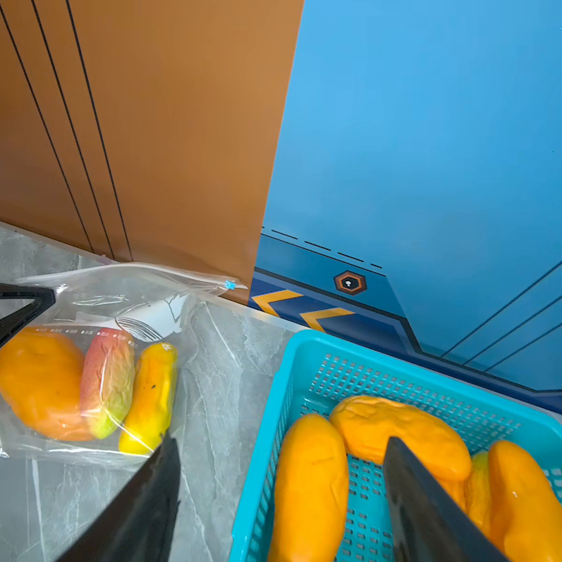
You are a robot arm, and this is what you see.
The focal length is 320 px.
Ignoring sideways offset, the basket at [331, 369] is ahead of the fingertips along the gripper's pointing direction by 0.25 metres.
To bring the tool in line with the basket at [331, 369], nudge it right.
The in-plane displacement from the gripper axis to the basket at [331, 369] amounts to 0.06 metres right and 0.19 metres down.
